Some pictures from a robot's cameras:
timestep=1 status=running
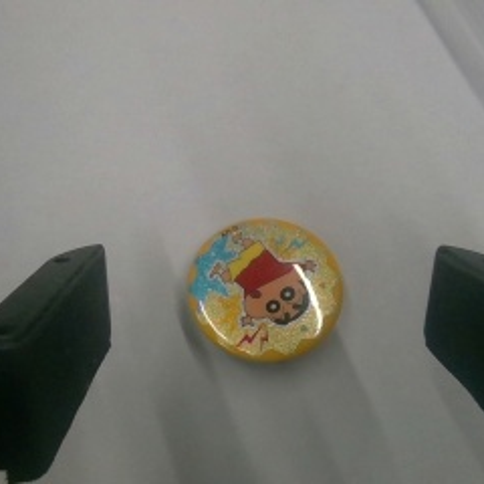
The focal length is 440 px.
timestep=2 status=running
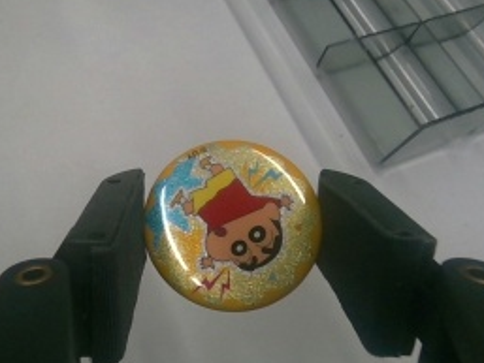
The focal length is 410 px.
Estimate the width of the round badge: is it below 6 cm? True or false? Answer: true
